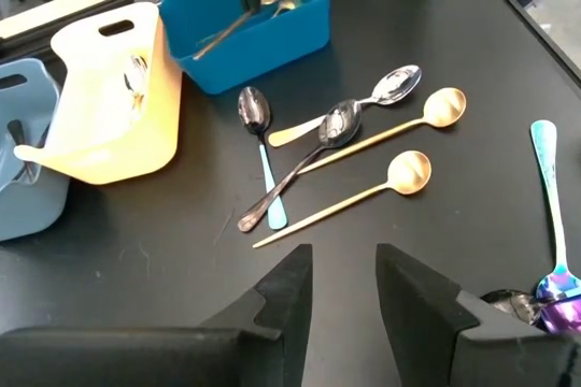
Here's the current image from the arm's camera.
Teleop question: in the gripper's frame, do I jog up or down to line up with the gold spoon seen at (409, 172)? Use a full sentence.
To aim directly at the gold spoon seen at (409, 172), the end effector must shift, in its own frame, down.

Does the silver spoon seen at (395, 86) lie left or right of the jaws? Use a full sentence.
The silver spoon seen at (395, 86) lies to the gripper's right.

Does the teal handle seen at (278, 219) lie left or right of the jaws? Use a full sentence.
The teal handle seen at (278, 219) lies to the gripper's left.

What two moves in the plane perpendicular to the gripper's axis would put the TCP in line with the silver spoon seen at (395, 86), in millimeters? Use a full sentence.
The in-plane displacement from the gripper axis to the silver spoon seen at (395, 86) amounts to 75 millimeters to the right and 41 millimeters up.

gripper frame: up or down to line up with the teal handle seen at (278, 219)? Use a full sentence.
In the gripper frame, pointing straight at the teal handle seen at (278, 219) requires the gripper to move down.

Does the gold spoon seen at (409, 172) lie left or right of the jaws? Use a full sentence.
The gold spoon seen at (409, 172) lies to the gripper's right.

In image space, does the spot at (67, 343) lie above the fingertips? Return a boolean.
False.

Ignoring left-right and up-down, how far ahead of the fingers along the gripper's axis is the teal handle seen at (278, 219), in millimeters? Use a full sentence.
The approach-axis offset between the TCP and the teal handle seen at (278, 219) is 205 millimeters.

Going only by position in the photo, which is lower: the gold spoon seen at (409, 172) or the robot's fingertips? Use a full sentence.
The robot's fingertips are lower in the photo.

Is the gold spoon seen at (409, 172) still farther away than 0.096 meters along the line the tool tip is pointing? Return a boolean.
True

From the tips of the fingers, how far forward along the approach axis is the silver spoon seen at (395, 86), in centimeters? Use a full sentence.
Depth-wise, along the approach, the silver spoon seen at (395, 86) lies in front of the fingers by 27.6 centimeters.

